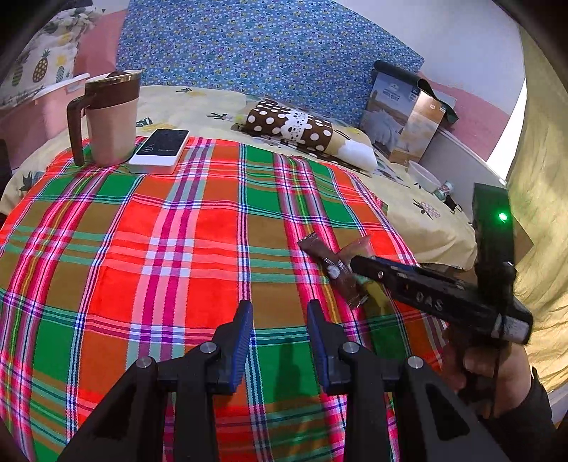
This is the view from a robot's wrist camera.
- Checking: how far is the polka-dot pillow near 291,124 from my camera right now, in cm?
- ~61 centimeters
- camera to the surface at 298,129 distance pls
I need it in cm.
- ~62 centimeters
- How far back from the lens is the small bowl near 424,179, in cm?
- ~93 centimeters
- Say whether the white phone near 160,150 is located less than 14 centimeters from the camera that shot this.
- No
